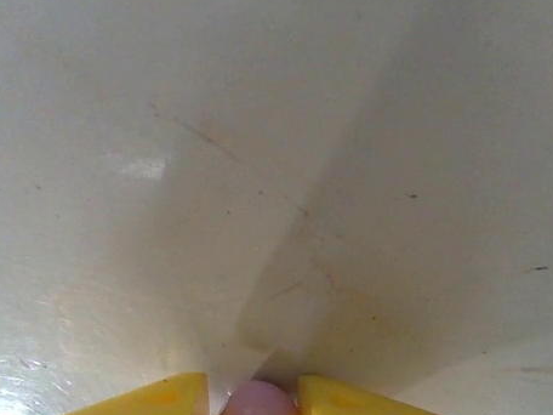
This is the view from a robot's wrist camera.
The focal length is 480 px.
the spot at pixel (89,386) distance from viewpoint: 9.9 cm
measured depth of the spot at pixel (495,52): 5.2 cm
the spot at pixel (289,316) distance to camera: 7.8 cm
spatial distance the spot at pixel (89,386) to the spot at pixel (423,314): 7.2 cm
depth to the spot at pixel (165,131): 6.3 cm
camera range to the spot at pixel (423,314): 7.4 cm
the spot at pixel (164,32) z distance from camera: 5.5 cm
